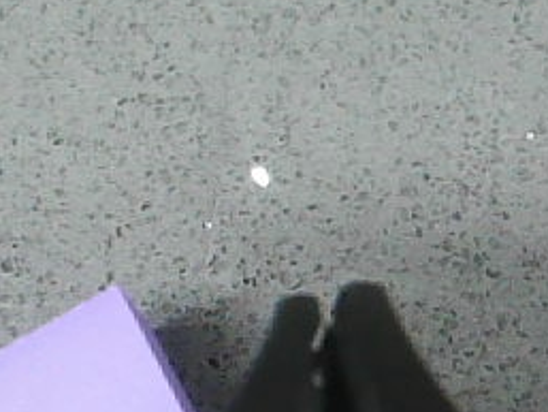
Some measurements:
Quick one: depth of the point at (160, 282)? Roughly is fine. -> 31 cm.
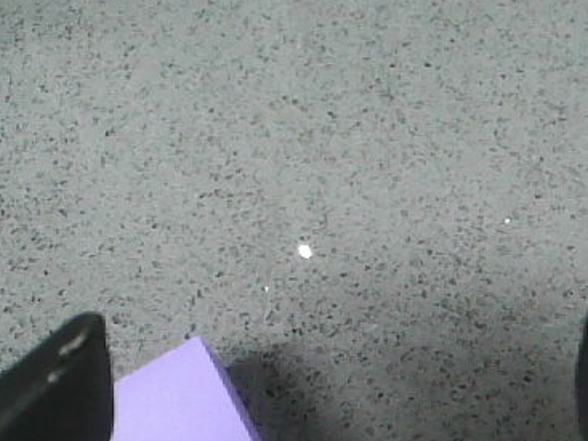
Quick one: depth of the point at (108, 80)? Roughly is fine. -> 35 cm.
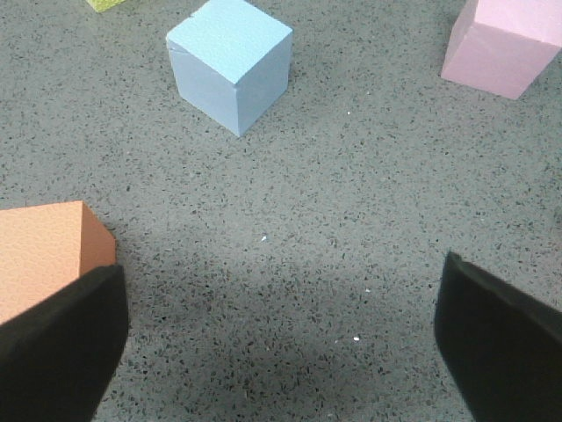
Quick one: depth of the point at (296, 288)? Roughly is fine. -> 27 cm.
